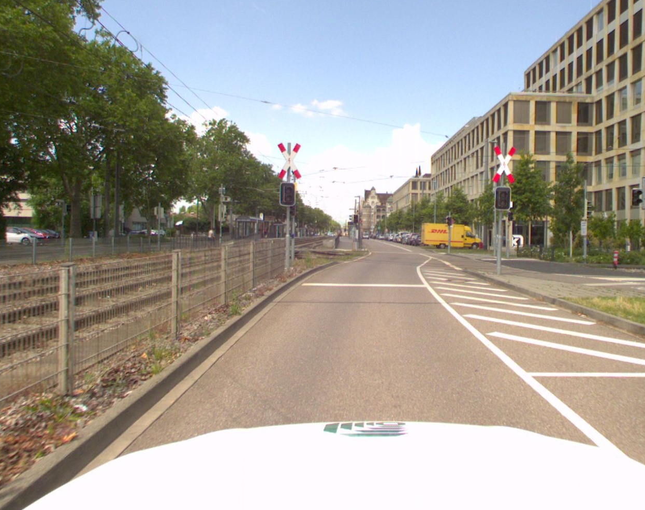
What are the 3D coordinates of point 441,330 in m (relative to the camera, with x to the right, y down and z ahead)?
(1.83, 1.13, 7.57)

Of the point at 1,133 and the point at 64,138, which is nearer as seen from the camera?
the point at 1,133

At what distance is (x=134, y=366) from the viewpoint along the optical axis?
5231 mm

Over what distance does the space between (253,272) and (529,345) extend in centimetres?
678

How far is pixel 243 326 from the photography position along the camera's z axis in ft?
26.8

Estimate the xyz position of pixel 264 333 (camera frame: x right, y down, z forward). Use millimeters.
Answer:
(-822, 1128, 7492)

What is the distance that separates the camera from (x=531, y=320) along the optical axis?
329 inches

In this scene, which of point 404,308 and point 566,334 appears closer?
point 566,334

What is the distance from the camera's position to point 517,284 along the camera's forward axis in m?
13.1

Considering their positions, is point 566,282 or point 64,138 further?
point 64,138

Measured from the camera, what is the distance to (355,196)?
45991 millimetres

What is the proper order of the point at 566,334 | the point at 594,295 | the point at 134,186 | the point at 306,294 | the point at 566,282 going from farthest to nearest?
the point at 134,186, the point at 566,282, the point at 306,294, the point at 594,295, the point at 566,334

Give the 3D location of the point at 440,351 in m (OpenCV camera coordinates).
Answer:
(1.49, 1.18, 6.23)

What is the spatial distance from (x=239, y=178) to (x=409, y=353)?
248 feet

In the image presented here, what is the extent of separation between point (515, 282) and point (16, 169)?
3250 cm

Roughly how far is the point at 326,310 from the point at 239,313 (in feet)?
6.08

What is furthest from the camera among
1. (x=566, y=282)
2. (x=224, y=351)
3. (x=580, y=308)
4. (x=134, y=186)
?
(x=134, y=186)

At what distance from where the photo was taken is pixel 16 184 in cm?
3372

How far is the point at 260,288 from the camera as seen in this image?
12157 millimetres

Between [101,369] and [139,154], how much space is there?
41.6 meters

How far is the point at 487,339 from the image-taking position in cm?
689

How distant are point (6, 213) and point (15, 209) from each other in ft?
3.78

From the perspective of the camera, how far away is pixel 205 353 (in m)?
6.11
